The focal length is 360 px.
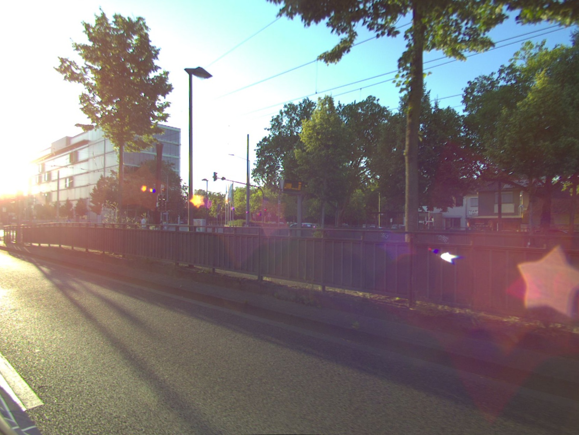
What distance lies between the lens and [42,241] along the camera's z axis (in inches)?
610

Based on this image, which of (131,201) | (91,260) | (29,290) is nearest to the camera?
(29,290)

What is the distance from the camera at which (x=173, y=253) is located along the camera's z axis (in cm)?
851

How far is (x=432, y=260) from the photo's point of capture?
14.7 ft

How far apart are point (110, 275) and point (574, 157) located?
15.4 metres

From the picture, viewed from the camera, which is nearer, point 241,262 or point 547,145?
point 241,262

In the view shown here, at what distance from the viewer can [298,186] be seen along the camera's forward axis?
2157cm

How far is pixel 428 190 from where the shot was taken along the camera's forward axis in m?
29.0

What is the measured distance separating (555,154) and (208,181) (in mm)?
22093

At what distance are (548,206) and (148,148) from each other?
33655 mm

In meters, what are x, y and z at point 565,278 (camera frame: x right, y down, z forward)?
(2.76, 0.59, 3.64)

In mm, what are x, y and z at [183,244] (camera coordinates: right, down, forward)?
(-2427, 609, 8239)

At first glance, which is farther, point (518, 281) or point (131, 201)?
point (131, 201)

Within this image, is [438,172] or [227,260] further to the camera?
[438,172]

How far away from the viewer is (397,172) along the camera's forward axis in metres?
27.9

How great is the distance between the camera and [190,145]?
8.19 m

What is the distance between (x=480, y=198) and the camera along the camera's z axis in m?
50.9

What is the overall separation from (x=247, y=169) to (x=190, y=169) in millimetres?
35456

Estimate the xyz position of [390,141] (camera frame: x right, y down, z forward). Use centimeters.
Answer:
(816, -591, 2919)

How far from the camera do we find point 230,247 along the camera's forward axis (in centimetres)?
708

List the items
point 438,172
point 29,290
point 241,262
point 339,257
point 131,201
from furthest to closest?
point 131,201
point 438,172
point 29,290
point 241,262
point 339,257

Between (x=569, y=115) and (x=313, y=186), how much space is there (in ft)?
69.2

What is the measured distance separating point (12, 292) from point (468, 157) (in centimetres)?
3187
